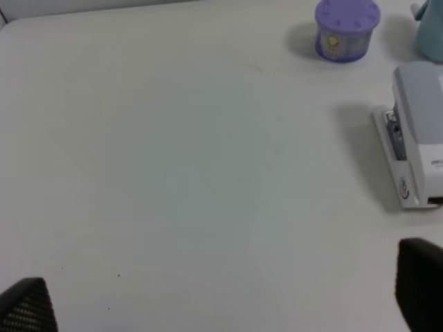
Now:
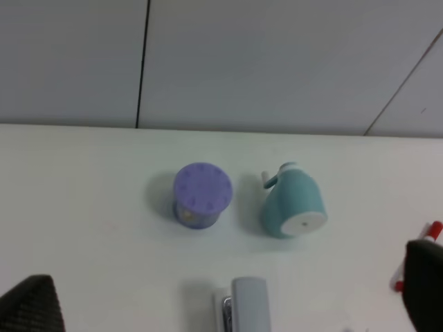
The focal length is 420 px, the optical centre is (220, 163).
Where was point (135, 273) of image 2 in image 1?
[287, 102]
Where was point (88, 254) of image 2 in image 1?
[241, 91]
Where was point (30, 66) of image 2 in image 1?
out of view
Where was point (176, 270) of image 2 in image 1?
[327, 97]
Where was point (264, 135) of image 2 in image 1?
out of view
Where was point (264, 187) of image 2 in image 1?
[415, 18]
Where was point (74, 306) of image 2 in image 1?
[235, 128]
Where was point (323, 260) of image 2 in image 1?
out of view
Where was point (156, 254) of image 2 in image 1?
[305, 87]
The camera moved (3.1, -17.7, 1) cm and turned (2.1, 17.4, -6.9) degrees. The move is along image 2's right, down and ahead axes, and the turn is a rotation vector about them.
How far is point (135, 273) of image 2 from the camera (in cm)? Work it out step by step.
Match in image 1: (287, 102)
Lens distortion: small
With the camera's turn undone = (287, 102) rotated by (-2.1, -17.4, 6.9) degrees = (165, 119)
Shift in y = 119 - 273 = -154 px
Pixels from centre = 119 - 163 = -44 px
Depth = (focal length * move down - pixels from centre * move ahead) / shift = (420 * (-17.7) - (-44) * 1) / (-154) = (-7434 - (-44)) / (-154) = -7390 / (-154) = 48.0 cm
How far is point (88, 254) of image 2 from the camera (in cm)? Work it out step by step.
Match in image 1: (241, 91)
Lens distortion: small
With the camera's turn undone = (241, 91) rotated by (-2.1, -17.4, 6.9) degrees = (120, 100)
Shift in y = 100 - 254 = -154 px
Pixels from centre = 100 - 163 = -63 px
Depth = (focal length * move down - pixels from centre * move ahead) / shift = (420 * (-17.7) - (-63) * 1) / (-154) = (-7434 - (-63)) / (-154) = -7371 / (-154) = 47.9 cm
